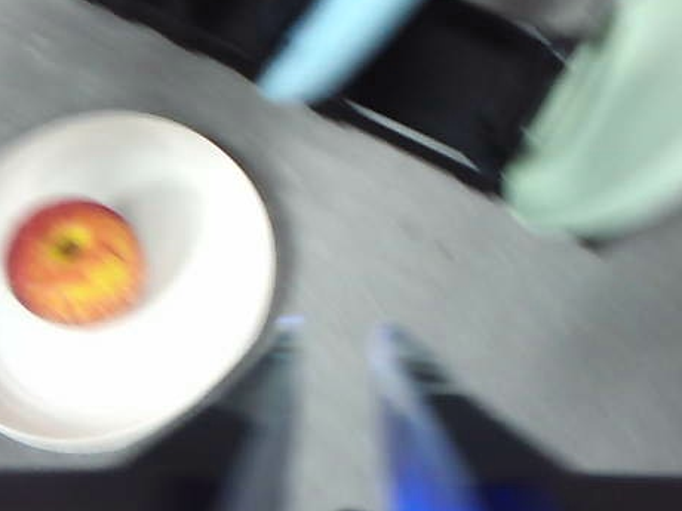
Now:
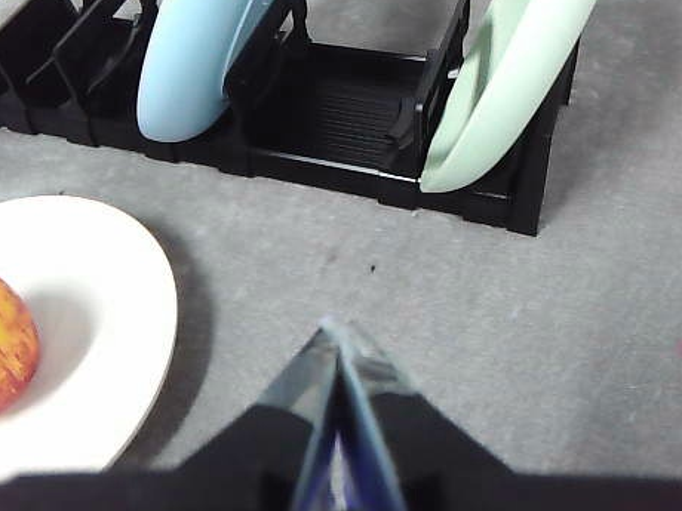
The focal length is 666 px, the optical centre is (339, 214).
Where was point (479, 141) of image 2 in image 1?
[587, 222]
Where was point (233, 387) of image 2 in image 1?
[307, 337]
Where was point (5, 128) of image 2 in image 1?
[104, 6]
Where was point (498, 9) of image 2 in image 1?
[634, 20]
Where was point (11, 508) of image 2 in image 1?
on the gripper
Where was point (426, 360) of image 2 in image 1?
[477, 352]
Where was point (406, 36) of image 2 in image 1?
out of view
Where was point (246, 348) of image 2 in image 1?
[322, 303]
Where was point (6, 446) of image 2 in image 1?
[112, 351]
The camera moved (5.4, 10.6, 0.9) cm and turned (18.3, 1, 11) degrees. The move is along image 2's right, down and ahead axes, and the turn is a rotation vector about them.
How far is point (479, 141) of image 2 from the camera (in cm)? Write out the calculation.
In image 1: (587, 222)
Lens distortion: small
With the camera's turn undone = (587, 222) rotated by (-18.3, -1, -11) degrees = (602, 391)
Shift in y = 391 - 141 = 250 px
Pixels from centre = 391 - 214 = 177 px
Depth = (focal length * move down - pixels from centre * move ahead) / shift = (666 * 10.6 - 177 * 0.9) / 250 = (7059.6 - 159.3) / 250 = 6900.3 / 250 = 27.6 cm
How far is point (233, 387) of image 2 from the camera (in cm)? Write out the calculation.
In image 1: (307, 337)
Lens distortion: small
With the camera's turn undone = (307, 337) rotated by (-18.3, -1, -11) degrees = (340, 584)
Shift in y = 584 - 387 = 197 px
Pixels from centre = 584 - 214 = 370 px
Depth = (focal length * move down - pixels from centre * move ahead) / shift = (666 * 10.6 - 370 * 0.9) / 197 = (7059.6 - 333) / 197 = 6726.6 / 197 = 34.1 cm
